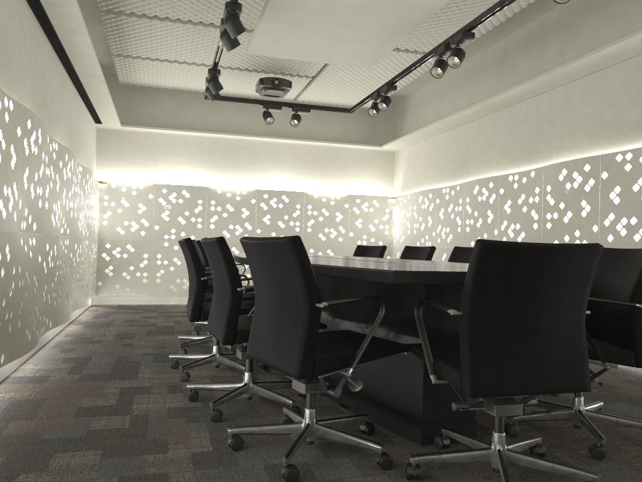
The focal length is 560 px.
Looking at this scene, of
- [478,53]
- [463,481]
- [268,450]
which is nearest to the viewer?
[463,481]

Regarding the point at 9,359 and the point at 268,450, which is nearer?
the point at 268,450

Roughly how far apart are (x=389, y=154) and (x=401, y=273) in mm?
5850

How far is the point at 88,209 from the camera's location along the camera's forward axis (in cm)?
547

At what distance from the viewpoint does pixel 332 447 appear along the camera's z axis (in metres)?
2.01

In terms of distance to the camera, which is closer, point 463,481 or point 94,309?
point 463,481

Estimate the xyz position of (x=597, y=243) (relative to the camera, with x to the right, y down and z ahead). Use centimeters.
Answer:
(82, 1, 165)

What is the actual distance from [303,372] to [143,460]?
629mm

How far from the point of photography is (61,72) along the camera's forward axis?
4.18 m

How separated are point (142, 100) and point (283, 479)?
572cm

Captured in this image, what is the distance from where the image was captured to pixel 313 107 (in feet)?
17.7

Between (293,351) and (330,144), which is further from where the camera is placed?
(330,144)

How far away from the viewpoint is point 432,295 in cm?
206

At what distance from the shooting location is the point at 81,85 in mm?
4656

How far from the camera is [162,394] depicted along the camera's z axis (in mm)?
2656

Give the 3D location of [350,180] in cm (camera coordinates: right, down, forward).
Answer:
(39, -79, 724)

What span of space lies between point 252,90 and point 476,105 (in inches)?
102

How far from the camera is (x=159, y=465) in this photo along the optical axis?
5.91ft

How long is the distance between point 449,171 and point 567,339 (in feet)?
14.7

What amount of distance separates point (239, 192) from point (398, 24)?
12.2 feet

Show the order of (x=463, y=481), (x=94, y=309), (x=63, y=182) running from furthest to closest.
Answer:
(x=94, y=309), (x=63, y=182), (x=463, y=481)

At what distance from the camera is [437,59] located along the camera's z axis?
3.72 m

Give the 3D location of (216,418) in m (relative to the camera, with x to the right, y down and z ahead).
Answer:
(-0.42, 0.72, 2.25)
